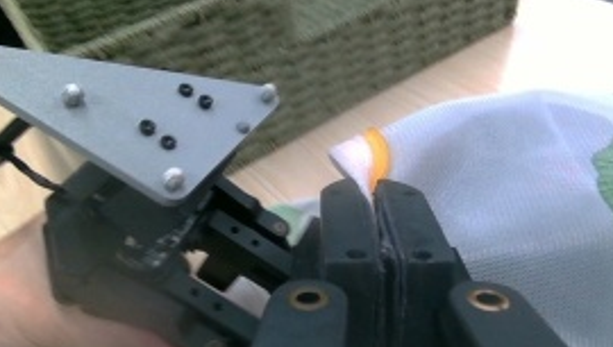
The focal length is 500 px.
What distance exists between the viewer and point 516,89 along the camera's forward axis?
0.375 meters

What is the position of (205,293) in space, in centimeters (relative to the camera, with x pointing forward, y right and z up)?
(18.1, -3.7, -4.4)

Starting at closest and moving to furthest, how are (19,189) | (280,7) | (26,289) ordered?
(26,289), (280,7), (19,189)

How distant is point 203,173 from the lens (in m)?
0.138

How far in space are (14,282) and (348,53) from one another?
253mm

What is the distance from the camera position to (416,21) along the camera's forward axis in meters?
0.378

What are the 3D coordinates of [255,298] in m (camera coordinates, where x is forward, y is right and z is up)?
(0.267, -0.027, -0.068)

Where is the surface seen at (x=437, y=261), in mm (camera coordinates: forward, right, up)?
(76, 20, -14)

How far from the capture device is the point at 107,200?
165mm

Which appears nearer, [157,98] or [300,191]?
[157,98]

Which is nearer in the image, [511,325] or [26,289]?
[511,325]

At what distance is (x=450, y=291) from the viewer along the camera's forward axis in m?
0.070

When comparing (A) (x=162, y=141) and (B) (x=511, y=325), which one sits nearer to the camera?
(B) (x=511, y=325)

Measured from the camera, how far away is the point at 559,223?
15.5 cm

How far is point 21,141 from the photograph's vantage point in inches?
16.30

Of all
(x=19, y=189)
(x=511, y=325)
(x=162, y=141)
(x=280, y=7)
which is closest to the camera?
(x=511, y=325)

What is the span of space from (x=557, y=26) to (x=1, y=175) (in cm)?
47.8

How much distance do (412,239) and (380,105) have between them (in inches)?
12.21

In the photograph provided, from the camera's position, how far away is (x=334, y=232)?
86mm

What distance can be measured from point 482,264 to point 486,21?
0.328 metres

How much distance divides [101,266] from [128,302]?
0.61 inches

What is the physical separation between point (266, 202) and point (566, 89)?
23.9 centimetres

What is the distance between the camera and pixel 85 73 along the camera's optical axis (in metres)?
0.136
